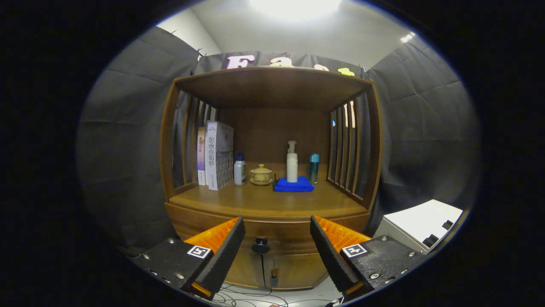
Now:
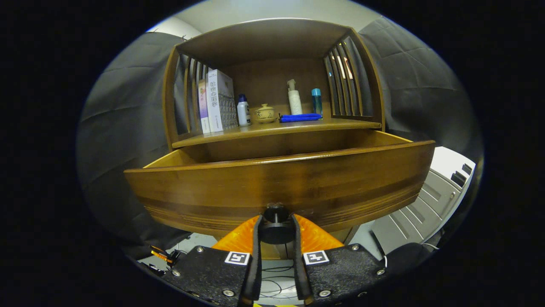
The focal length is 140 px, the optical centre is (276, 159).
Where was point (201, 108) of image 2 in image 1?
[199, 160]
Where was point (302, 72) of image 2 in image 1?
[306, 127]
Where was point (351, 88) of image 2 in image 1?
[352, 158]
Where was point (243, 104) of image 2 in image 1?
[240, 163]
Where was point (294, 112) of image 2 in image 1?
[289, 177]
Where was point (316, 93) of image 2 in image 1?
[315, 159]
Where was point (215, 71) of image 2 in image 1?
[215, 124]
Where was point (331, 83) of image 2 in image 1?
[333, 144]
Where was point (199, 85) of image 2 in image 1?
[199, 134]
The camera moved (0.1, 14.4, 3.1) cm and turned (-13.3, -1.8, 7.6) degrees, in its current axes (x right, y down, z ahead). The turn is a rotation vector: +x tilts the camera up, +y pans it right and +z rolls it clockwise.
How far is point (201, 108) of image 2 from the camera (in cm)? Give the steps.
In image 1: (199, 160)
Lens distortion: too large to triangulate
Depth ≈ 41.8 cm
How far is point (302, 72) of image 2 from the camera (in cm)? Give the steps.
In image 1: (306, 127)
Lens distortion: too large to triangulate
Depth ≈ 51.1 cm
